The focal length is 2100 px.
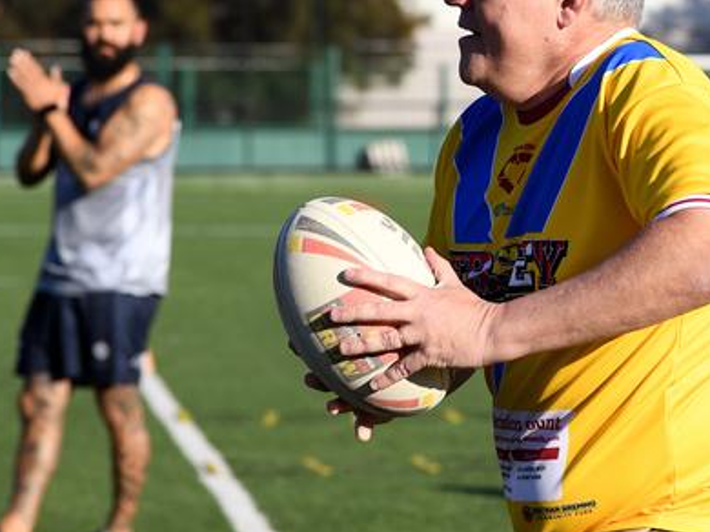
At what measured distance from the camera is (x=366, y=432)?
13.0 feet

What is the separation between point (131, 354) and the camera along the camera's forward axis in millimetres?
8172

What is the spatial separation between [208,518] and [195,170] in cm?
3548

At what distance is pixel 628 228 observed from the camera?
11.9ft

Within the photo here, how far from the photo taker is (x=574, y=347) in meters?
3.67

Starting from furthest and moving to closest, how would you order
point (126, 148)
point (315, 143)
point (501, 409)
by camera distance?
1. point (315, 143)
2. point (126, 148)
3. point (501, 409)

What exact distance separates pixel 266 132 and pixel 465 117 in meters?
40.9

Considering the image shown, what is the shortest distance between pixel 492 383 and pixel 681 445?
1.56ft

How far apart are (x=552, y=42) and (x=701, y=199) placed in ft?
1.86

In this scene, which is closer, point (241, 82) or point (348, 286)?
point (348, 286)

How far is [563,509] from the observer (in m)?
3.77

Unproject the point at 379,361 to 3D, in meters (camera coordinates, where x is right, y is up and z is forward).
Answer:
(0.04, -0.17, 3.64)

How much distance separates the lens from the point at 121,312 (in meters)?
8.16

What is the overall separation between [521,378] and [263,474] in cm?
631

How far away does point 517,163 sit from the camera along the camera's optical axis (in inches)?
152

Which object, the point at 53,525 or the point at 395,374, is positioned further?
the point at 53,525

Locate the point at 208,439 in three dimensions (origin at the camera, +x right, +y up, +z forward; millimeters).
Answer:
(-772, -916, 11070)

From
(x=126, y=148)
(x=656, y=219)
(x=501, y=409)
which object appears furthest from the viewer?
(x=126, y=148)

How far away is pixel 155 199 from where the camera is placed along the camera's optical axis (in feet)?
27.2

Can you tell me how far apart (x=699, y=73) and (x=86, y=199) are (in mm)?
4806

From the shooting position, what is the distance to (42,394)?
8144 millimetres

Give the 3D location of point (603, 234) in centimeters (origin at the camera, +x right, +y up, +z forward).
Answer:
(43, 6, 363)
